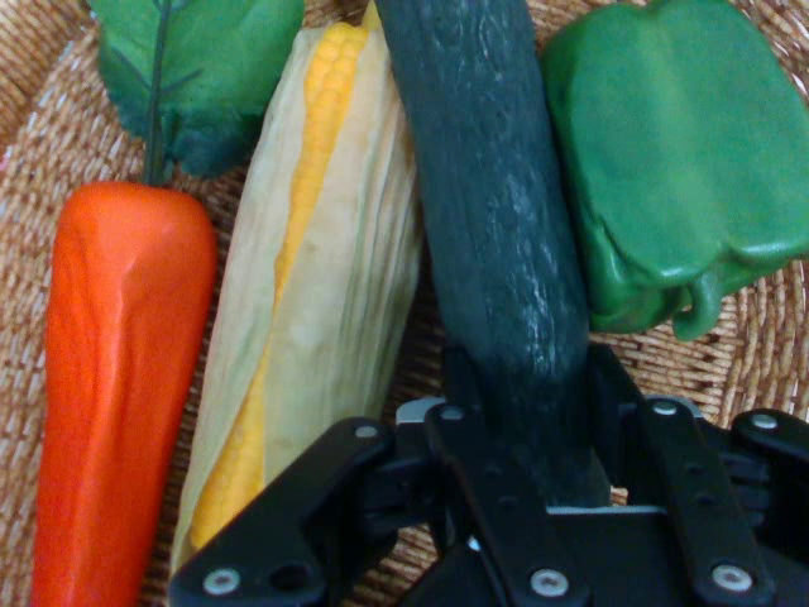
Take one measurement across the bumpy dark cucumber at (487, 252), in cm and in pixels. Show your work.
Real size ≈ 3.5 cm
Opposite edges: (432, 263), (572, 236)
Size in the image = √((572 - 432)² + (263 - 236)²) = 143 px
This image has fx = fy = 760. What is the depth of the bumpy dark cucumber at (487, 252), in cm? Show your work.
Depth = focal length · real size / size in the image = 760 · 3.5 / 143 = 18.6 cm
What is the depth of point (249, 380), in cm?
18.7
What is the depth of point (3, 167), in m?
0.209
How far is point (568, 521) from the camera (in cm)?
11.7
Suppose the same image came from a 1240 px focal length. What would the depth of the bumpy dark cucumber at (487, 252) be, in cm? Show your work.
Depth = focal length · real size / size in the image = 1240 · 3.5 / 143 = 30.3 cm
